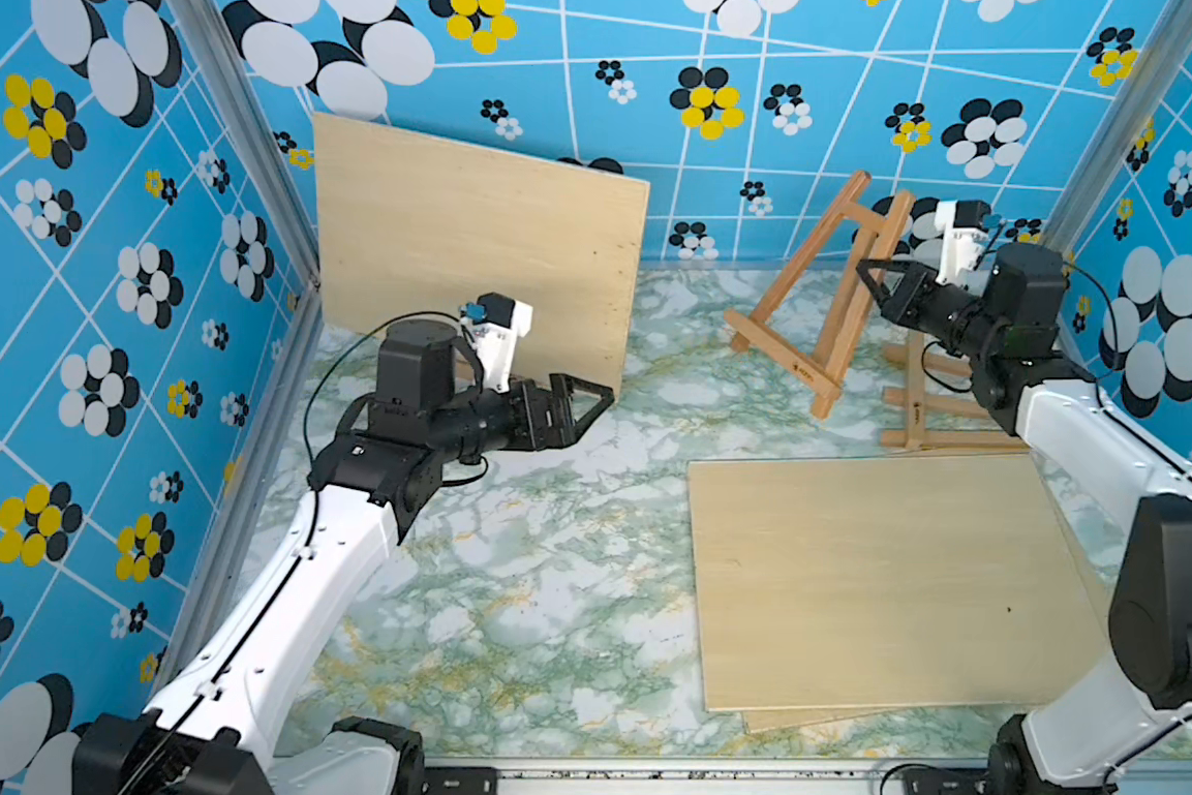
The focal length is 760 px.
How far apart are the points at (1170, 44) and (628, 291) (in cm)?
73.3
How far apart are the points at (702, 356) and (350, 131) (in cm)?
56.3
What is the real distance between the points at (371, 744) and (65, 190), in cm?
59.7
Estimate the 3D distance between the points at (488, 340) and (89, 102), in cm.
48.2
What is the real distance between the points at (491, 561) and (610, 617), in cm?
16.1
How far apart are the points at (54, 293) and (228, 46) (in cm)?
40.9
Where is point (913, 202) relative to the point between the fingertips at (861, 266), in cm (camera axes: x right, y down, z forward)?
4.9, -6.9, -3.0
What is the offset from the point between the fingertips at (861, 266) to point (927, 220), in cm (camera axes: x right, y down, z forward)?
4.8, -4.2, -7.3
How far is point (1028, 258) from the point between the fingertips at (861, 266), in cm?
20.5
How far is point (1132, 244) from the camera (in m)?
1.054
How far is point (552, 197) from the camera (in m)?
0.913
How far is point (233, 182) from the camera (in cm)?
104.4
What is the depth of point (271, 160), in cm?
108.1
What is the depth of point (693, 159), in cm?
112.2
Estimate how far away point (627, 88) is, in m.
1.035
